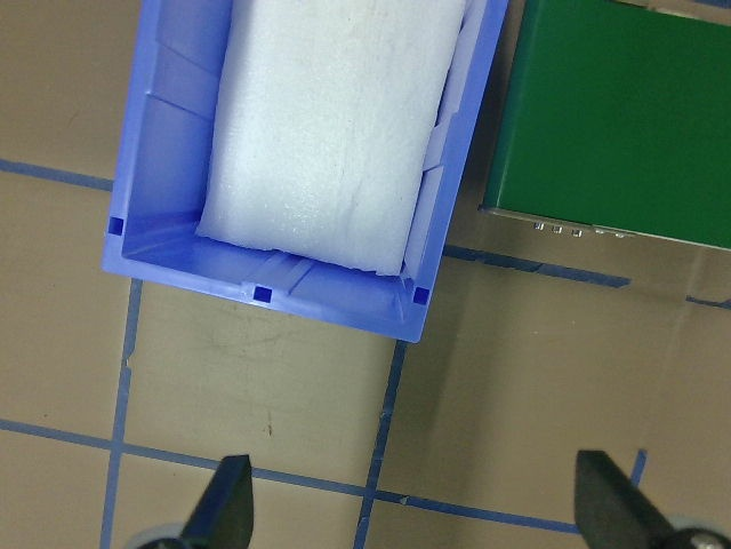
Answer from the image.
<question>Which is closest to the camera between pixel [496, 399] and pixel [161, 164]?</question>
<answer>pixel [161, 164]</answer>
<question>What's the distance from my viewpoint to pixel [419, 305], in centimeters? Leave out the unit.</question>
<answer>32.4</answer>
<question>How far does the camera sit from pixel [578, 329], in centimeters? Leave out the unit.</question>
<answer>46.7</answer>
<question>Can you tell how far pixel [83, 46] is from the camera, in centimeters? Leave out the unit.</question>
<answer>43.1</answer>
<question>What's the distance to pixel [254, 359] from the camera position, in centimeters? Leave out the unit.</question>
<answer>47.5</answer>
